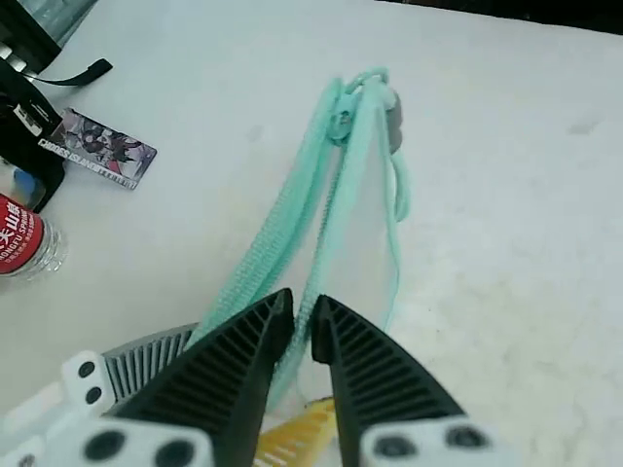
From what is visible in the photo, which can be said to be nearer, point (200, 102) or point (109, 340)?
point (109, 340)

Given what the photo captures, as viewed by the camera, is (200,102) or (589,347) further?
(200,102)

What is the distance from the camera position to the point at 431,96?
1.417 feet

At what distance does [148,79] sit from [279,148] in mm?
223

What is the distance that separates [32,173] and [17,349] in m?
0.17

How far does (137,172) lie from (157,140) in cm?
5.1

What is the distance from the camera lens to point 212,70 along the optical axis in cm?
52.4

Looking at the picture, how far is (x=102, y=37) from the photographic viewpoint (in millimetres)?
609

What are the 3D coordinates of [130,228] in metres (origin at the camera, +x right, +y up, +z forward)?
(-0.190, 0.006, 0.441)

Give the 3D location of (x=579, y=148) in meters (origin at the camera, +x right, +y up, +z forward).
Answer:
(0.215, 0.071, 0.367)

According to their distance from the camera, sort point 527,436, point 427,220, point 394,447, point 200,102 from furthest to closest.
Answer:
point 200,102 → point 427,220 → point 527,436 → point 394,447

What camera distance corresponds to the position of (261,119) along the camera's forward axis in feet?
1.54

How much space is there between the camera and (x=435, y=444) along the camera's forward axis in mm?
74

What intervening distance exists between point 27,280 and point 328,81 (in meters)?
0.37

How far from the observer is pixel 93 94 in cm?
55.2

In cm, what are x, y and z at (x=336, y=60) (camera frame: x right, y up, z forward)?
(1.7, 19.1, 48.5)

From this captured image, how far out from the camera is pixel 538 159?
372 mm

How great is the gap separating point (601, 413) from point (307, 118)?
0.35 m

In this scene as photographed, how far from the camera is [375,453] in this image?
0.242 ft

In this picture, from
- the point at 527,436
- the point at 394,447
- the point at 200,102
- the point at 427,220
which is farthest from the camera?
the point at 200,102

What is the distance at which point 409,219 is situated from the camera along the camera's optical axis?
0.38 m

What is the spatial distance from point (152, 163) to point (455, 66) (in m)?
0.33
